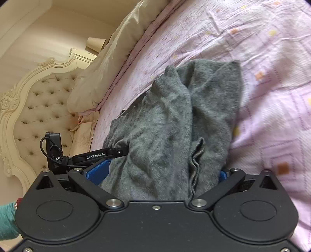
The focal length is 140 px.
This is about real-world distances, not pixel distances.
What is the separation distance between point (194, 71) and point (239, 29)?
3.49 inches

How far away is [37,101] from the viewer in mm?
981

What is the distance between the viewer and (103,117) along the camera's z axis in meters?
0.701

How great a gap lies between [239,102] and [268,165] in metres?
0.063

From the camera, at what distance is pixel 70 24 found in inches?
55.92

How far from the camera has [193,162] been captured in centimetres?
12.4

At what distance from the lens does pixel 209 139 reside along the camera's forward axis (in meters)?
0.121

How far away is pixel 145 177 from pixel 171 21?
1.356 ft

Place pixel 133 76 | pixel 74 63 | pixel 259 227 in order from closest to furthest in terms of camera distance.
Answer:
pixel 259 227, pixel 133 76, pixel 74 63

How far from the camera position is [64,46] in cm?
131.4

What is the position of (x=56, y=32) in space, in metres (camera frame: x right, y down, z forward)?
(-1.368, -1.303, 1.288)

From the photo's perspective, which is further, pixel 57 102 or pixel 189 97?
pixel 57 102

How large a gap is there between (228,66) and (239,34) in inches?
2.33

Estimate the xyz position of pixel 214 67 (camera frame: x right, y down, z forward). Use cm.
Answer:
(6.5, -6.9, 14.7)

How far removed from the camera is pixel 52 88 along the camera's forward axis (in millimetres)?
1107

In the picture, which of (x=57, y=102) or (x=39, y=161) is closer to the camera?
(x=39, y=161)

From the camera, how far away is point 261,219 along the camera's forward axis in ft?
0.124

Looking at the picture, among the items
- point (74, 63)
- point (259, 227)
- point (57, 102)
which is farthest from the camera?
point (74, 63)

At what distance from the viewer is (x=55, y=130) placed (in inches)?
41.40

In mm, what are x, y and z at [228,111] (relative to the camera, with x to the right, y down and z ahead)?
(61, -14, 115)

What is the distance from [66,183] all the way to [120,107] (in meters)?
0.407

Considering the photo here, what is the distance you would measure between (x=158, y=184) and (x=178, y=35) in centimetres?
29.5

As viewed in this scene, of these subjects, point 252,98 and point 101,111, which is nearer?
point 252,98
